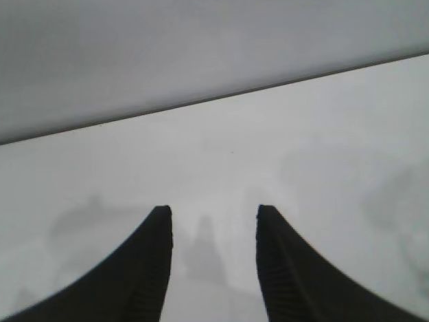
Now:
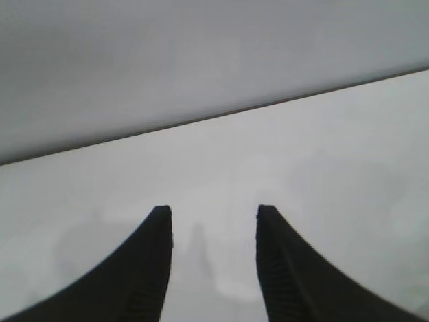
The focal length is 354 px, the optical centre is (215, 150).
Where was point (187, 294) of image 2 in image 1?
[186, 290]
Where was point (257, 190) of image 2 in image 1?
[264, 180]
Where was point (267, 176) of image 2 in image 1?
[275, 165]
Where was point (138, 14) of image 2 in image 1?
out of view
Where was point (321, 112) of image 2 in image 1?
[335, 97]
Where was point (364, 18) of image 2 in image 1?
out of view
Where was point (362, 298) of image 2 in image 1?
on the gripper
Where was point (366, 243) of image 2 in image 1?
[381, 239]
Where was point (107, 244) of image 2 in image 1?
[101, 234]
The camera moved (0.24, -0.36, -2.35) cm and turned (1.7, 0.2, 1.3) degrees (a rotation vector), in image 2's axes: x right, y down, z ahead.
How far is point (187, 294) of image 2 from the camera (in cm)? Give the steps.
In image 1: (186, 290)
Lens distortion: small
Corrected for the turn = (186, 290) rotated by (-1.7, -0.2, -1.3) degrees = (188, 303)
Shift in y = 303 − 294 = 9 px, too small to triangulate
Depth by eye ≈ 26.5 cm
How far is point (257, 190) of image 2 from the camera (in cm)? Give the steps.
In image 1: (264, 180)
Lens distortion: small
Corrected for the turn = (264, 180) rotated by (-1.7, -0.2, -1.3) degrees = (264, 189)
Shift in x = 264 − 257 = 7 px, too small to triangulate
Depth by eye ≈ 30.1 cm
